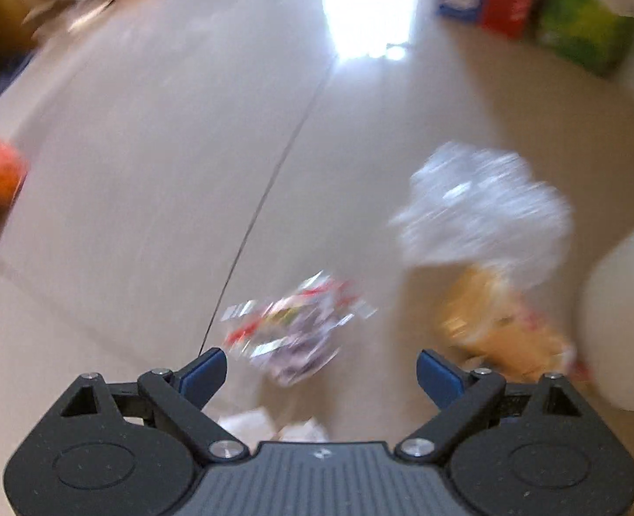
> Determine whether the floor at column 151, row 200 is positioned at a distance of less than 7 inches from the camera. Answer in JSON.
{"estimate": false}
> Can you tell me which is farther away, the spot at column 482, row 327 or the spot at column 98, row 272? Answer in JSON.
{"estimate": "spot at column 98, row 272"}
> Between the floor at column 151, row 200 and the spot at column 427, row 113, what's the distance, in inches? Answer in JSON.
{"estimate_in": 16.1}
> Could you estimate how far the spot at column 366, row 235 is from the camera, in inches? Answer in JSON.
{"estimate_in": 14.3}
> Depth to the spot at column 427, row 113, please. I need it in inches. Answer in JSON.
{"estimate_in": 16.8}
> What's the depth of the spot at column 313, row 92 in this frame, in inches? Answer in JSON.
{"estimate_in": 18.0}
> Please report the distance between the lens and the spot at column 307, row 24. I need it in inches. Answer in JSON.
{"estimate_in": 21.4}
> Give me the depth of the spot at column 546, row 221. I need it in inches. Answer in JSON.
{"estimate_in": 9.6}
